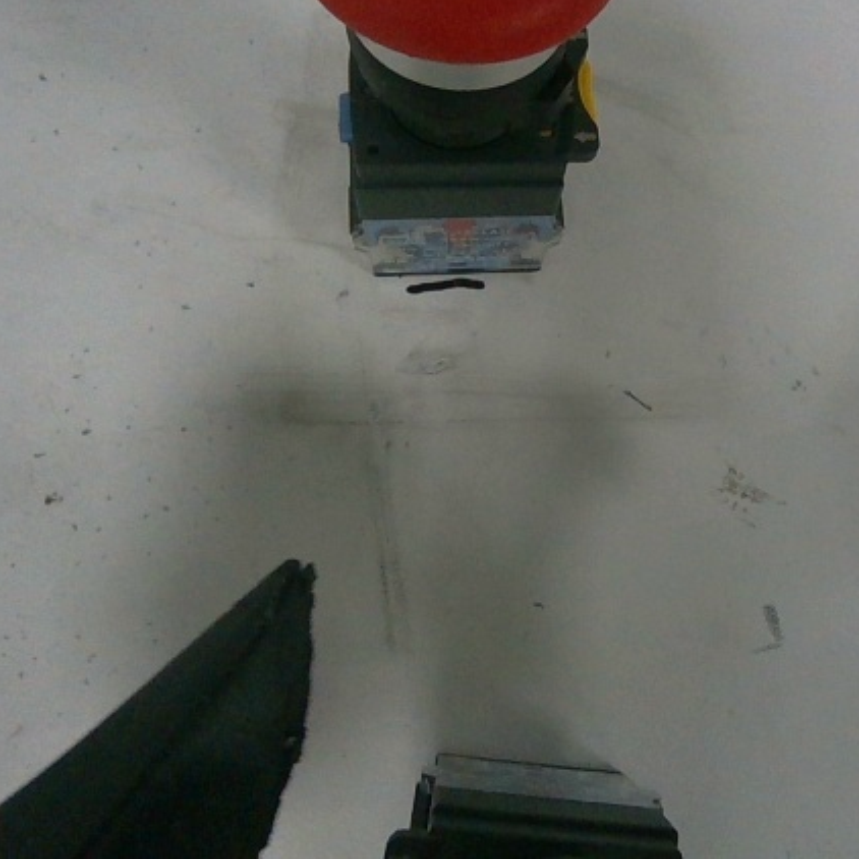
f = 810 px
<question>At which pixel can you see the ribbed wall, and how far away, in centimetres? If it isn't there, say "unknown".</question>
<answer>unknown</answer>
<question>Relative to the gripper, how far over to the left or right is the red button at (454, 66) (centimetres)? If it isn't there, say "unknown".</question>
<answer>1.8 left</answer>
